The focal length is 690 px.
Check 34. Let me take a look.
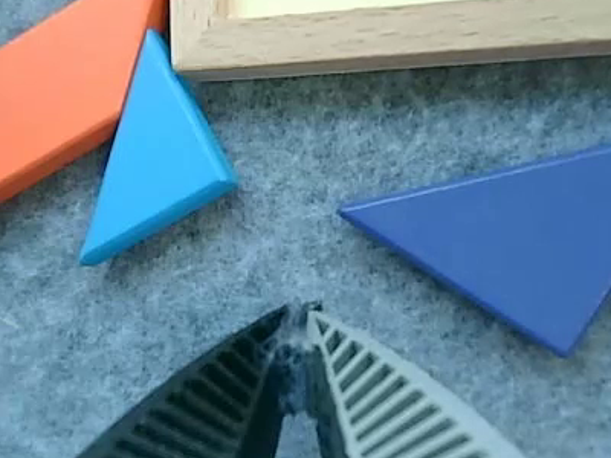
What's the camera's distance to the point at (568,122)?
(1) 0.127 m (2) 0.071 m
1
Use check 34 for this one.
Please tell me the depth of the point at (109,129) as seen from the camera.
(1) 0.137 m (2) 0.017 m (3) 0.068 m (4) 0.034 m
1
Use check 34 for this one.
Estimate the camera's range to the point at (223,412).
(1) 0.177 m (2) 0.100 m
2
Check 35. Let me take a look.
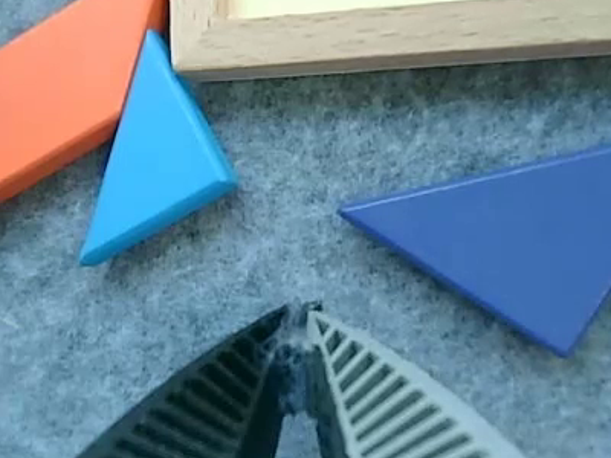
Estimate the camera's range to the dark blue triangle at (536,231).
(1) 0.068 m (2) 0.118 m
2
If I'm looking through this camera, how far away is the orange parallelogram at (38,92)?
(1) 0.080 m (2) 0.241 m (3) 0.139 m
3
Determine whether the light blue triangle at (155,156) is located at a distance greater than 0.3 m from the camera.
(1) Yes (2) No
2
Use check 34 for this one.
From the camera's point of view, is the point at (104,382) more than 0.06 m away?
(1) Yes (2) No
1
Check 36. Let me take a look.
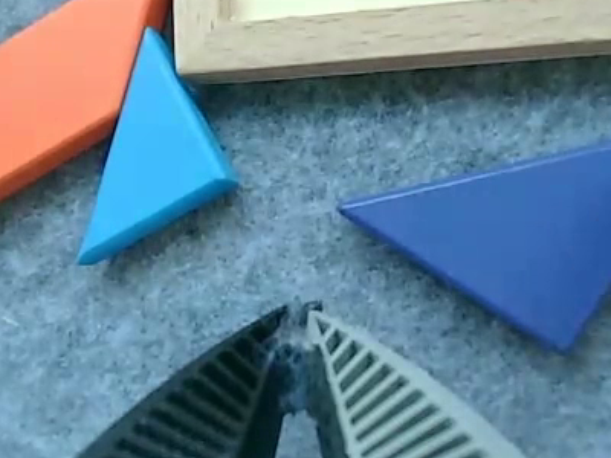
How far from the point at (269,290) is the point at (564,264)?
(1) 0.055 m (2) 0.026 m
1
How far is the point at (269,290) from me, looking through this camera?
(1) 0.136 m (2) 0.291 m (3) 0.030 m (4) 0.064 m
1
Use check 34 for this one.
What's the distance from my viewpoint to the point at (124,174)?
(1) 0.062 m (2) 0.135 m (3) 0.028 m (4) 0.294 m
2
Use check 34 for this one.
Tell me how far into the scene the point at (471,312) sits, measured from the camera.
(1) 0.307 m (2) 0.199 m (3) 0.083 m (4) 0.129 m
4
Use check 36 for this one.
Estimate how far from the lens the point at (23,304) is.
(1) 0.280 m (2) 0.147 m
2
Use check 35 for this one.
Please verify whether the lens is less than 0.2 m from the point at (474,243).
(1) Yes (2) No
1
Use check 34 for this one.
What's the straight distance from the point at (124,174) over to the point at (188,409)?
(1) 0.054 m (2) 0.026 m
1
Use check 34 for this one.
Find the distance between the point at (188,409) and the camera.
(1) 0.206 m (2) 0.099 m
2
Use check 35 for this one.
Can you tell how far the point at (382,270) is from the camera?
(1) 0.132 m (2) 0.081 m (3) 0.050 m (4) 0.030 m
1
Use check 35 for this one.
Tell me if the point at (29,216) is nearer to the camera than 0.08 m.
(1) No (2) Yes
1
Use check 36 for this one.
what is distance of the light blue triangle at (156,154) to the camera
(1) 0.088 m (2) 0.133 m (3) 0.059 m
2
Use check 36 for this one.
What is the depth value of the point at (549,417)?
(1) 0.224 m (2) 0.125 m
2
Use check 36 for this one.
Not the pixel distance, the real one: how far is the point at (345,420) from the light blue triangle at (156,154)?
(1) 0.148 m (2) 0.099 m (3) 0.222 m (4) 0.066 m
4
